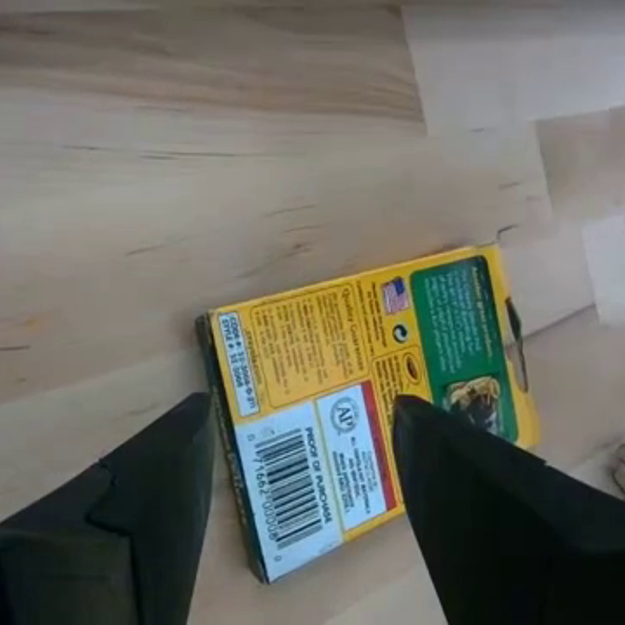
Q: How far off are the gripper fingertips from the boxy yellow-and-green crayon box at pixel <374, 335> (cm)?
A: 5.7
